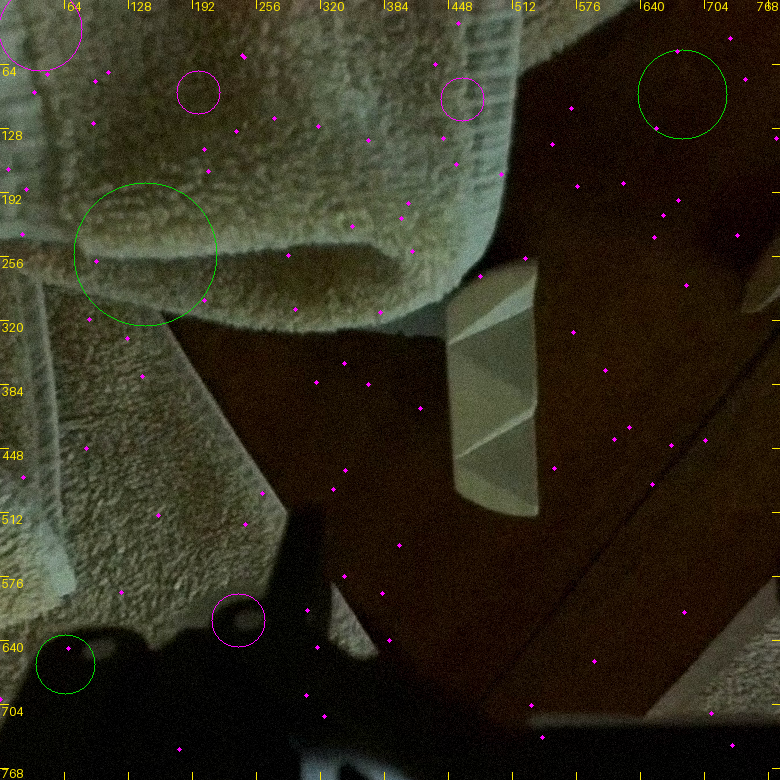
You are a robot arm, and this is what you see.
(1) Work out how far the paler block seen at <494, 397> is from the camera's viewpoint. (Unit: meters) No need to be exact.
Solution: Roughly 0.22 m.
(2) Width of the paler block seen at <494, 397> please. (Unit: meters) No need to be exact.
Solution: Roughly 0.02 m.
